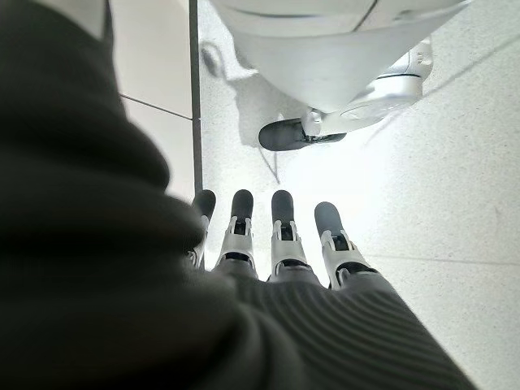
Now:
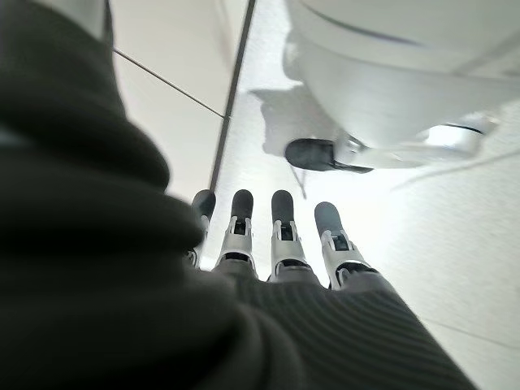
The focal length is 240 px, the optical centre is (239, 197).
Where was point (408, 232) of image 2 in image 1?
[387, 185]
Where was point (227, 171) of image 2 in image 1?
[209, 170]
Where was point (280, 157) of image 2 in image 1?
[255, 145]
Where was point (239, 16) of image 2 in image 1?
[184, 20]
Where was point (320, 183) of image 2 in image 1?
[299, 162]
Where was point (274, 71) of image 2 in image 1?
[229, 65]
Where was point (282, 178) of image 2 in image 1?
[262, 165]
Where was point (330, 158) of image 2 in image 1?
[302, 134]
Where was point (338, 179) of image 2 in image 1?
[315, 154]
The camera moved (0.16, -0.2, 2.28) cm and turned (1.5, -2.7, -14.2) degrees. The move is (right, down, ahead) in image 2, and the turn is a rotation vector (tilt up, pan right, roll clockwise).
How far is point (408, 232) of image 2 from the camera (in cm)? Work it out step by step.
In image 1: (387, 185)
Lens distortion: small
Corrected for the turn = (387, 185) rotated by (-1.5, 2.7, 14.2) degrees = (401, 230)
Disparity in x = 401 - 408 = -7 px, too small to triangulate
Depth by eye ~ 48.3 cm
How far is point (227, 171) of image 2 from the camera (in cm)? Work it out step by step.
In image 1: (209, 170)
Lens distortion: small
Corrected for the turn = (209, 170) rotated by (-1.5, 2.7, 14.2) degrees = (227, 171)
Disparity in x = 227 - 227 = 0 px, too small to triangulate
Depth by eye ~ 59.7 cm
